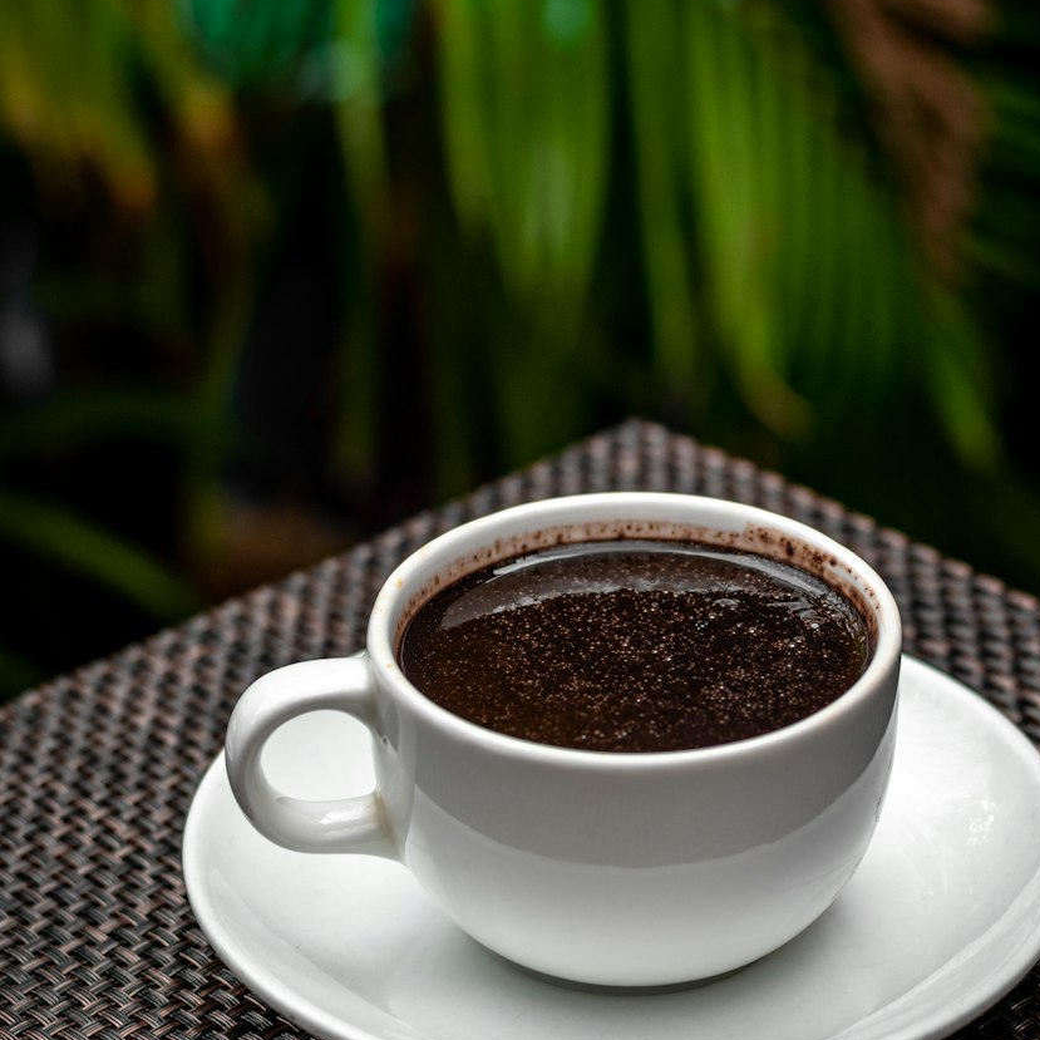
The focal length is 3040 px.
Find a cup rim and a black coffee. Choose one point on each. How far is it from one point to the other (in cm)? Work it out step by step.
Cup rim: pixel (626, 509), depth ≈ 55.0 cm
Black coffee: pixel (634, 645), depth ≈ 51.6 cm
Gap in the image plane ≈ 2.2 cm
Depth gap = 55.0 − 51.6 = 3.4 cm
Distance = √(gap in the image plane² + depth gap²) = √(2.2² + 3.4²) = 4.0 cm
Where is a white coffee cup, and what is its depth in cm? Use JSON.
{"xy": [587, 809], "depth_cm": 47.5}
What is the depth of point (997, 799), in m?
0.536
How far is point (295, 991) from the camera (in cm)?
49.1
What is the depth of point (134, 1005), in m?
0.518
